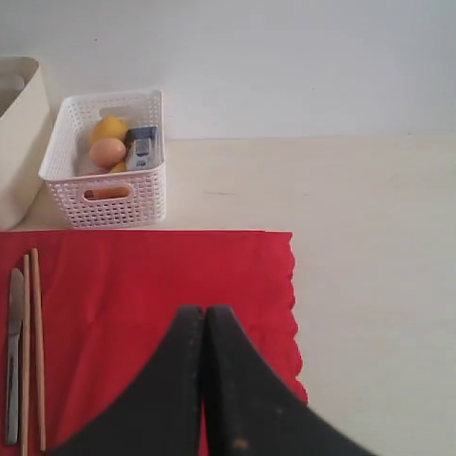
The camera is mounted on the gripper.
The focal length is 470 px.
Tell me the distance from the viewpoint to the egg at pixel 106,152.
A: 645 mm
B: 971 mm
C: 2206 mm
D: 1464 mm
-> A
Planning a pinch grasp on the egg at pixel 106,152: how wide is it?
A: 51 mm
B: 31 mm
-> A
